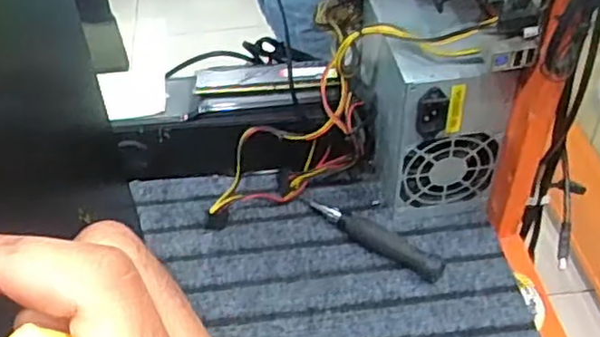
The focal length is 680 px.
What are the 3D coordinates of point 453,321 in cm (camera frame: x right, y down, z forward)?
(11.8, 11.8, 52.0)

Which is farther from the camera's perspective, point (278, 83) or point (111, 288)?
point (278, 83)

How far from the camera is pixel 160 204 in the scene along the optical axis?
0.625 meters

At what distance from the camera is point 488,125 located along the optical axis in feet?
1.760

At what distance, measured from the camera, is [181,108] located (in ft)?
1.937

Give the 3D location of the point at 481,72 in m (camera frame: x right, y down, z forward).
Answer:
(0.127, -0.066, 0.484)

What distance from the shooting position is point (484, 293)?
0.535 meters

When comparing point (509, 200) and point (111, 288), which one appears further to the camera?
point (509, 200)

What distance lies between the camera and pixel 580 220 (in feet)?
4.788

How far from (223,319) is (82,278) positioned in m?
0.391

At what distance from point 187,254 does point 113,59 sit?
0.472 meters

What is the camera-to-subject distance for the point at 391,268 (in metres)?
0.554

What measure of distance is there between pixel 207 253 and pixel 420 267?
7.05 inches

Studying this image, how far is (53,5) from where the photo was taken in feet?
1.247

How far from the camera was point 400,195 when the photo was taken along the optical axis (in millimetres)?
578

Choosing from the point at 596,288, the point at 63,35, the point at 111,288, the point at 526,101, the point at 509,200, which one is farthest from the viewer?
the point at 596,288

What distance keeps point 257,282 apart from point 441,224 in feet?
0.562

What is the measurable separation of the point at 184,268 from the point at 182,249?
0.067 feet

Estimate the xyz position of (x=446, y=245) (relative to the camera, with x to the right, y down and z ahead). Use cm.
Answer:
(12.4, 6.5, 57.6)

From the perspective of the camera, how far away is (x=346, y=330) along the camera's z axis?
0.518 m

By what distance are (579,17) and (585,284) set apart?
116.3cm

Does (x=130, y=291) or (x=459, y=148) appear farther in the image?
(x=459, y=148)

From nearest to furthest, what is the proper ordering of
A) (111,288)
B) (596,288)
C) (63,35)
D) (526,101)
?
1. (111,288)
2. (63,35)
3. (526,101)
4. (596,288)
